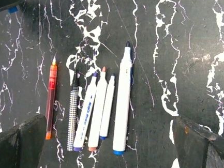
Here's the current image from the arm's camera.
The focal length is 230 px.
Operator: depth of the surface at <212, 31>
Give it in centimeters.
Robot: Maybe 23.6 centimeters.
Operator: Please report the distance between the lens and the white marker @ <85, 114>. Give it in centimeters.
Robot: 30.0 centimeters from the camera.
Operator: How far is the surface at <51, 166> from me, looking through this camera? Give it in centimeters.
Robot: That's 33.9 centimeters.
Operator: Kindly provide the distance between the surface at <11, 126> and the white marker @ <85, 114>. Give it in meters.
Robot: About 0.163 meters.
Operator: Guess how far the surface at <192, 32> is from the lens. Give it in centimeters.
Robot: The surface at <192, 32> sits about 24.6 centimeters away.
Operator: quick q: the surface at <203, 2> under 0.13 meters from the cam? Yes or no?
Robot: No
